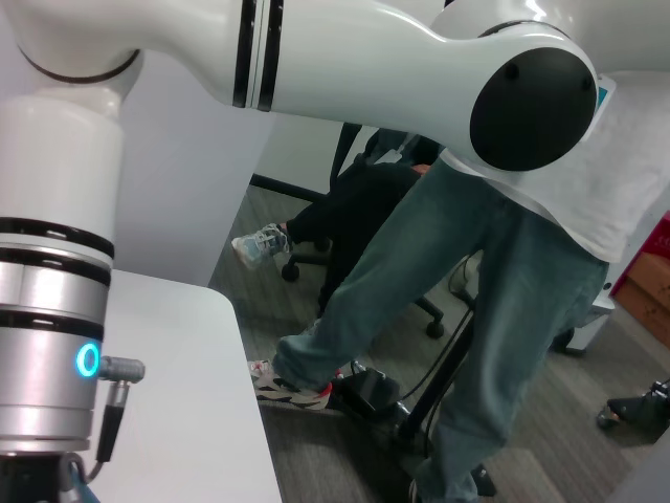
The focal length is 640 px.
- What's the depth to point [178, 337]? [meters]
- Approx. 0.60 m
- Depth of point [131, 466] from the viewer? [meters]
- Approx. 0.46 m
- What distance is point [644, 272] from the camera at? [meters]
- Approx. 3.35 m
